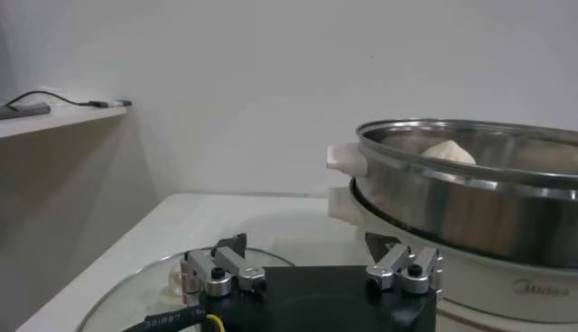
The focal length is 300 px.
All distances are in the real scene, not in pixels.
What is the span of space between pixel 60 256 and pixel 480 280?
3.246 ft

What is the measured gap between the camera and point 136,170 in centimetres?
73.0

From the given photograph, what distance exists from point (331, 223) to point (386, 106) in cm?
28.8

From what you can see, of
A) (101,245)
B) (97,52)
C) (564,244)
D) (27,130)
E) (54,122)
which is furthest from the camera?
(101,245)

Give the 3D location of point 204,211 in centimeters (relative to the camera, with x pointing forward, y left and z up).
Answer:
(64.0, 18.8, -9.2)

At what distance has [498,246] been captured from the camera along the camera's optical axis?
0.23m

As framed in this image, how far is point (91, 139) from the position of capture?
2.330 ft

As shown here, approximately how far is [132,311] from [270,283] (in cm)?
30.1

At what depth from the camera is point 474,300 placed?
258 mm

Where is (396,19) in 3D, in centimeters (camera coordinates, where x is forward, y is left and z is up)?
(60.5, -21.4, 30.7)

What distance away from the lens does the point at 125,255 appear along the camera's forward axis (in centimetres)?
48.1

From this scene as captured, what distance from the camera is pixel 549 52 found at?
2.002 feet

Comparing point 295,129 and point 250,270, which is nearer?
point 250,270

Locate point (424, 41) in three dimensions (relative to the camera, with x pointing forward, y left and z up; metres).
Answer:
(0.614, -0.276, 0.266)

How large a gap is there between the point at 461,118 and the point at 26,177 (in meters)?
1.06

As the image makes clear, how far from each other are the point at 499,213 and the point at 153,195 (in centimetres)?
73.0

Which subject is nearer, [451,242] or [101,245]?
[451,242]

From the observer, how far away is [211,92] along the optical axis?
668 millimetres

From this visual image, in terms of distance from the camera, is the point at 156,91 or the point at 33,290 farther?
the point at 33,290

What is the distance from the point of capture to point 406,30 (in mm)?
610

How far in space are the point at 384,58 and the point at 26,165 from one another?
0.90 meters

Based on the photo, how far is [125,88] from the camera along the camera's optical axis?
674 mm

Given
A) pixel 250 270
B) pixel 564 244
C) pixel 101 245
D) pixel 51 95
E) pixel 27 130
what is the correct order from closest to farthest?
pixel 250 270, pixel 564 244, pixel 27 130, pixel 51 95, pixel 101 245
